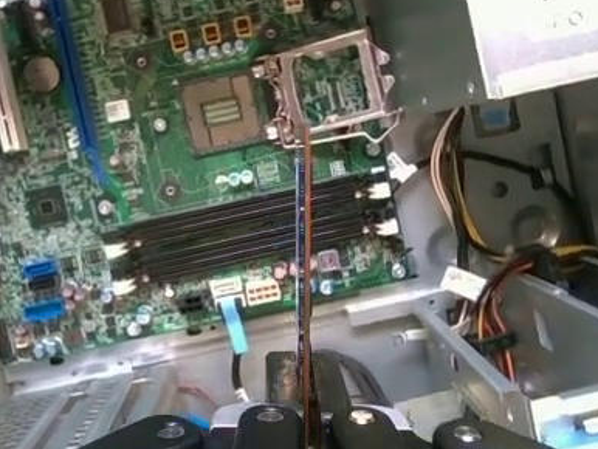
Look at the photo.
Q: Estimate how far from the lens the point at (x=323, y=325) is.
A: Around 37.9 centimetres
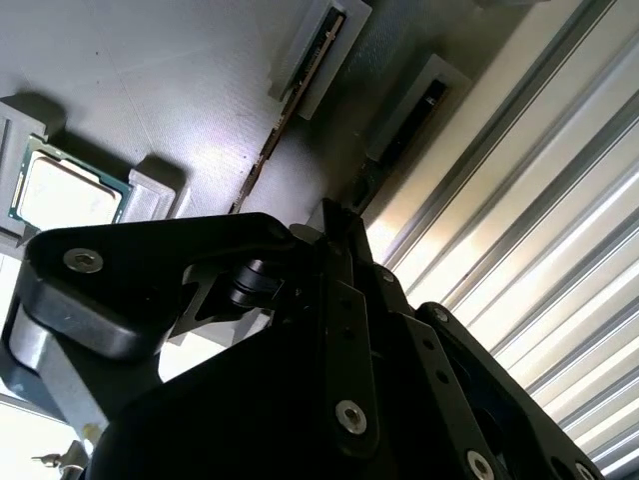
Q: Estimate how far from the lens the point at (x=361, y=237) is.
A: Around 13.8 centimetres
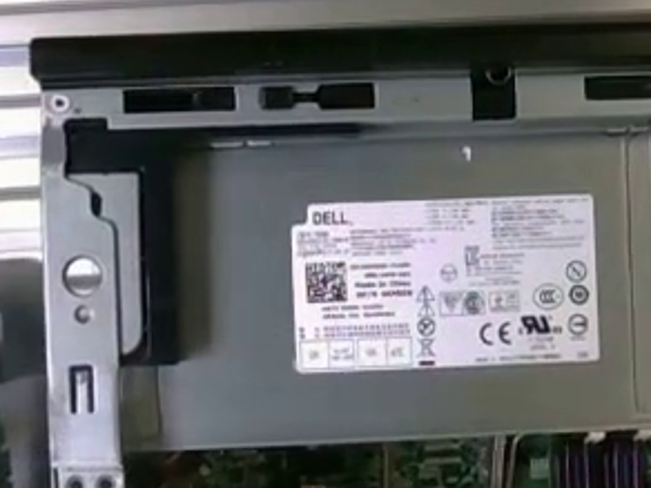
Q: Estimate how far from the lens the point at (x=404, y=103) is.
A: Around 22.0 centimetres
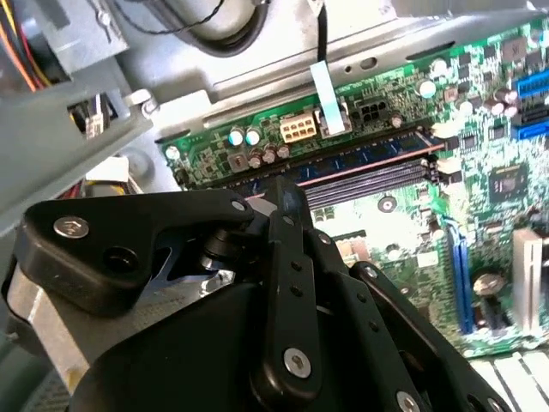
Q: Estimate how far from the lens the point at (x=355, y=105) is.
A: Around 18.8 centimetres
